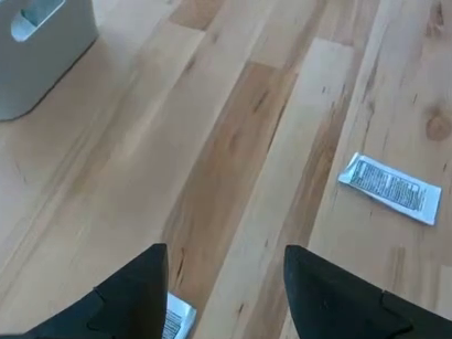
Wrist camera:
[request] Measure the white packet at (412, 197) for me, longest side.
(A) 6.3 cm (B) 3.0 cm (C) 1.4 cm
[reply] (A)
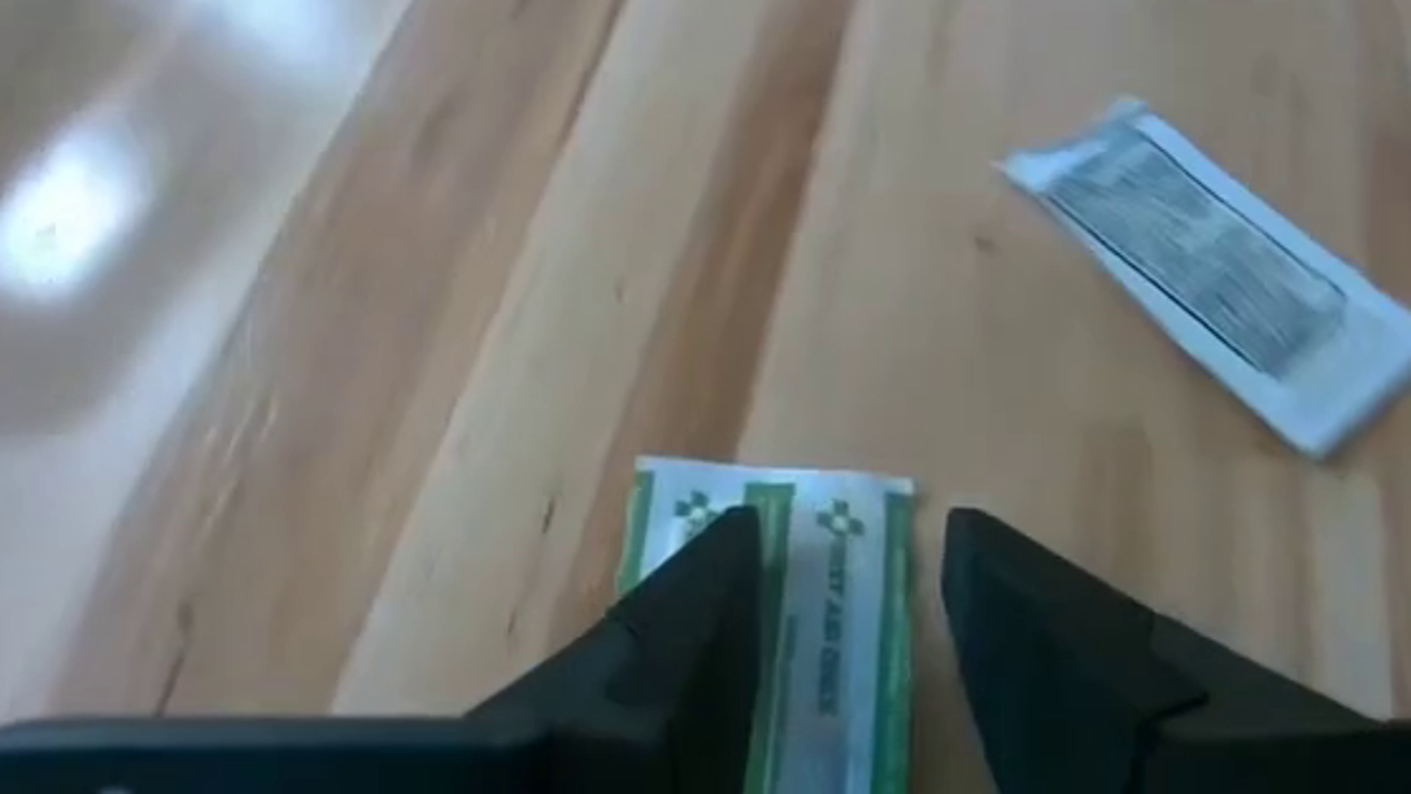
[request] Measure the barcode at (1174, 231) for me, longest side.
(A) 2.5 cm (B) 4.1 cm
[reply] (B)
